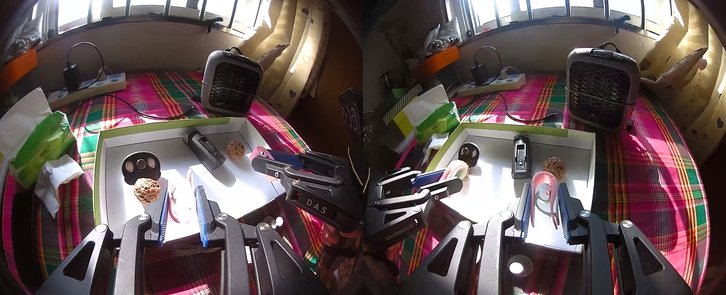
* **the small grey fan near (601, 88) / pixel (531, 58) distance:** 40.0 cm
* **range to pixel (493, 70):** 50.2 cm
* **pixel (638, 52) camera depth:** 31.4 cm
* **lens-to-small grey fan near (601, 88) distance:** 17.3 cm
